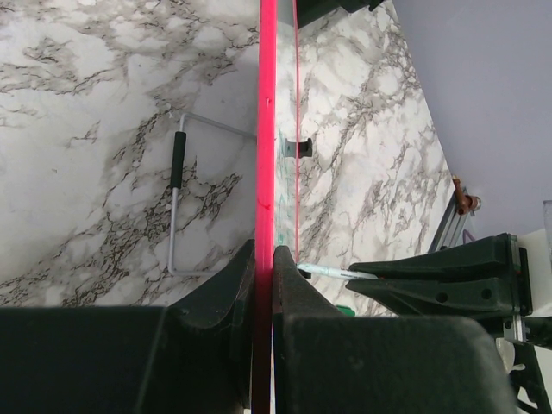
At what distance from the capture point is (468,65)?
0.691m

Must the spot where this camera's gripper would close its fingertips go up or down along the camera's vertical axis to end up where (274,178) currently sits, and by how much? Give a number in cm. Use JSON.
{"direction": "up", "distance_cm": 3.0}

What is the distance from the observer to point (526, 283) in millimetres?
233

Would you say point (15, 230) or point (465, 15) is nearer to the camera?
point (15, 230)

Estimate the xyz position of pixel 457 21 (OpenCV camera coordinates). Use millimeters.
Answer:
(352, -372, 656)

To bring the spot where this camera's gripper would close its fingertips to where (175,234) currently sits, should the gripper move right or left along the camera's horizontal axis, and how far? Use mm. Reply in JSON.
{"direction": "left", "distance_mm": 88}

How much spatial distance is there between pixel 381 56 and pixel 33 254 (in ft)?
2.027

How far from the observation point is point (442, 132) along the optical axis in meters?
0.802

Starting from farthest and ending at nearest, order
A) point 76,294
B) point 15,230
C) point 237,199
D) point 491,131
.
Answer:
point 491,131
point 237,199
point 15,230
point 76,294

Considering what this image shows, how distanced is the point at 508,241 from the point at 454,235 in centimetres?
62.1

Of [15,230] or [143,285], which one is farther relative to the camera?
[15,230]

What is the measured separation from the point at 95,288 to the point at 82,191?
0.199m

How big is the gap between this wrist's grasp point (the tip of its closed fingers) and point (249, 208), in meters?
0.225

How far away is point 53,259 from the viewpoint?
0.242m

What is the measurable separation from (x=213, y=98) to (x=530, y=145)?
2.345ft

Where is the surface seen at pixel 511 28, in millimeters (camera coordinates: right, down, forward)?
(434, -338, 620)

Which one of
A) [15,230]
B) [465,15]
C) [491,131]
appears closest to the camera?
[15,230]

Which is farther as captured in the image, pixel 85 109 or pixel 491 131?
pixel 491 131

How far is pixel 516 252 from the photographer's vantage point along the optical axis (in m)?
0.243

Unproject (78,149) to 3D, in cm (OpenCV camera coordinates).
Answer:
(-15.5, -4.8, 25.9)

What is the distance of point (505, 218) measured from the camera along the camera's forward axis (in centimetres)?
85.0

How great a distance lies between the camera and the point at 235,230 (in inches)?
14.04

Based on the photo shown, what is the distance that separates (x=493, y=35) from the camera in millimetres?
640

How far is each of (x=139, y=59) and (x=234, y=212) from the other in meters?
0.168

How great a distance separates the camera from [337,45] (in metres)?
0.522

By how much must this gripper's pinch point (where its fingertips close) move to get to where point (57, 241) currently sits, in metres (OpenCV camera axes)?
(-0.155, 0.003, 0.095)

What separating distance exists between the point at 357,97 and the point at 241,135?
0.269 meters
